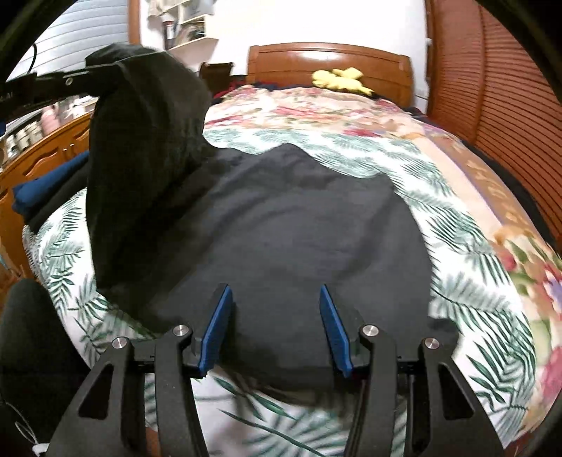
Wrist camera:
the wooden headboard at pixel <330, 63> or the surface at <202, 360> nearer camera: The surface at <202, 360>
the yellow plush toy at pixel <339, 79> z distance from camera: 47.2 in
estimated depth of the surface at <295, 348>: 4.2 in
the surface at <409, 111>/the surface at <411, 370> farther from lens: The surface at <409, 111>
lens-to-surface at <258, 325> distance: 4.6 in
the surface at <374, 274> z-depth: 5.7 in
depth to the surface at <294, 328>: 4.5 in
the yellow plush toy at pixel <339, 79> → the wooden headboard at pixel <330, 63> length: 8.9 in
